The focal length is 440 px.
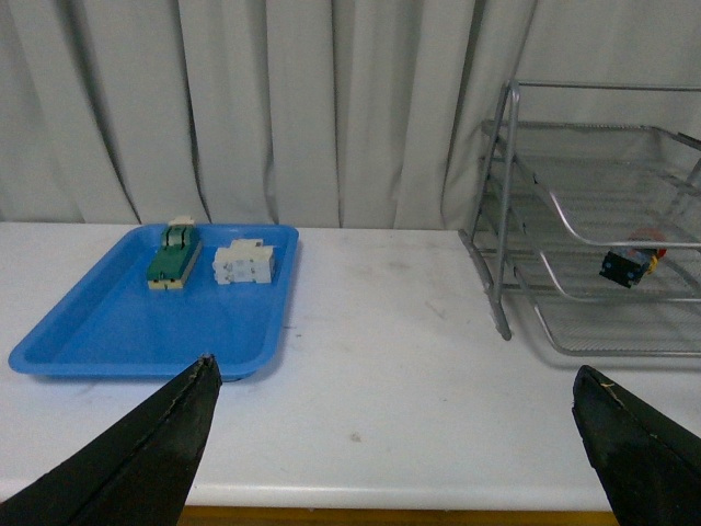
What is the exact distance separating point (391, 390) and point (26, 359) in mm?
374

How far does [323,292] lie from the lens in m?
0.599

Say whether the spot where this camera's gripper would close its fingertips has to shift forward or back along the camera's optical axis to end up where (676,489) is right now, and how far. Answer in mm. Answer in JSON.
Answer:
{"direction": "back", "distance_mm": 30}

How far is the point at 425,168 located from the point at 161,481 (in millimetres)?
650

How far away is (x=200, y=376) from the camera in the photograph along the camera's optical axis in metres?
0.089

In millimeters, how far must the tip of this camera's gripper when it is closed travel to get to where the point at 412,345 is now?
416

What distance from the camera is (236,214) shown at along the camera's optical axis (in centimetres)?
73.9

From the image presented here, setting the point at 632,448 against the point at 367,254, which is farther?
the point at 367,254

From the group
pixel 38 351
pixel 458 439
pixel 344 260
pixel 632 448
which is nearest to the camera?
pixel 632 448

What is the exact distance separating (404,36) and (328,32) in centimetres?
10.4

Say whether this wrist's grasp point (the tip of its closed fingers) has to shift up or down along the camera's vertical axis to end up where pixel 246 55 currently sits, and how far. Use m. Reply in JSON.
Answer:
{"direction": "up", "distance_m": 0.314}

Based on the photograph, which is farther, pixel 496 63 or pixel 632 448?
pixel 496 63

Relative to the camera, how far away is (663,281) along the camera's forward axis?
599mm

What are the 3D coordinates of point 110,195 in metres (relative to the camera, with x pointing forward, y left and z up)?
(0.723, 0.400, 0.123)

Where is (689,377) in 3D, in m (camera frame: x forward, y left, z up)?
(0.468, -0.367, -0.117)

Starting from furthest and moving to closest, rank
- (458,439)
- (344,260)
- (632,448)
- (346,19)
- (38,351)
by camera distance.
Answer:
(344,260), (346,19), (38,351), (458,439), (632,448)

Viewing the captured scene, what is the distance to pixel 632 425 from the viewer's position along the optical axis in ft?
0.261

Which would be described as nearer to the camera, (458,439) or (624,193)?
(458,439)

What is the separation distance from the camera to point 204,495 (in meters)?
0.356

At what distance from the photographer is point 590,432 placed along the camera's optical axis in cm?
9.2

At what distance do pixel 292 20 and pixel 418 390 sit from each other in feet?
1.610

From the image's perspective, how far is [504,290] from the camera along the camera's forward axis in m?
0.593

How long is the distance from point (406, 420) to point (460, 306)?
0.669ft

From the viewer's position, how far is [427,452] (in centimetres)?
38.7

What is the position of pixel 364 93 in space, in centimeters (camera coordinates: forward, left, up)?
(61.8, -2.0, 24.9)

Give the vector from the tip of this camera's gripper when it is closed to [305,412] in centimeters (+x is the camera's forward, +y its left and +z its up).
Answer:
(32.2, 5.3, -11.7)

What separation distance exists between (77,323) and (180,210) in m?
0.275
